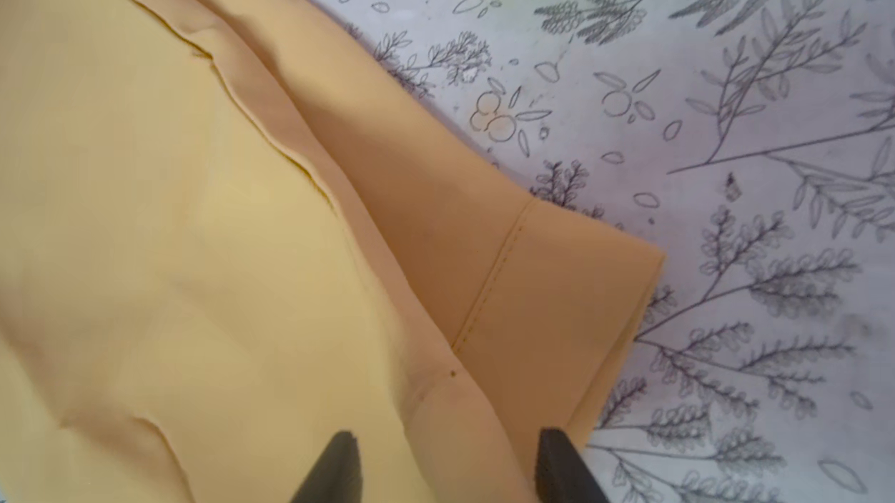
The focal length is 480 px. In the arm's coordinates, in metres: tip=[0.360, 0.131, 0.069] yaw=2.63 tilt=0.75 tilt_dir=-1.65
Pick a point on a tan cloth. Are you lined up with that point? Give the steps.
Tan cloth: pixel (173, 248)
Spot straight below the gripper: (517, 406)
Error right in the image: about -0.147 m
Error up in the image: about 0.048 m
Image right, in the arm's axes = (cos(yaw), sin(yaw)) = (cos(2.63), sin(2.63)) = (-0.872, 0.490)
Image up, in the arm's axes = (-sin(yaw), cos(yaw)) = (-0.490, -0.872)
Move = error right * image right + error up * image up = -0.147 * (-0.872, 0.490) + 0.048 * (-0.490, -0.872) = (0.105, -0.114) m
Target = tip + move = (0.360, 0.131) + (0.105, -0.114) = (0.465, 0.017) m
Length of the move = sqrt(0.105^2 + (-0.114)^2) = 0.155 m
Lined up (within 0.02 m)? 0.155 >= 0.02, so no
